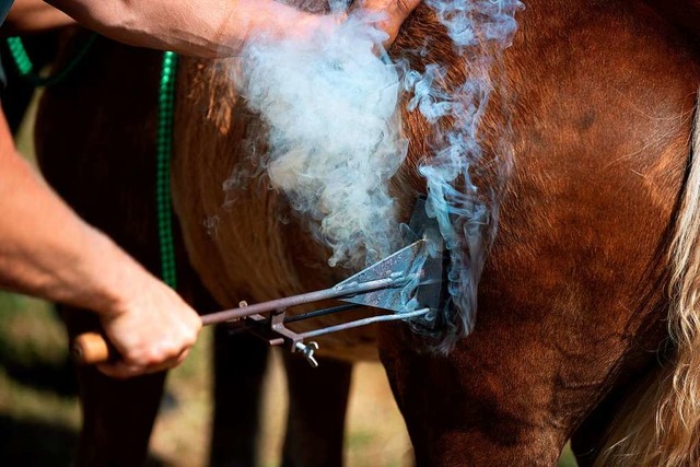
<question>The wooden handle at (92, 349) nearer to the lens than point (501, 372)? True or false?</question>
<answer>true</answer>
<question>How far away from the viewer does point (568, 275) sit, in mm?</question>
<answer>1683 mm</answer>
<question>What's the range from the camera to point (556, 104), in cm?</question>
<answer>166.4 cm</answer>
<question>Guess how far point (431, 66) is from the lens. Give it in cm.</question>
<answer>175.1 cm</answer>
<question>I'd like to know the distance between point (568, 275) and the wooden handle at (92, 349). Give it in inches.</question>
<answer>21.5 in</answer>
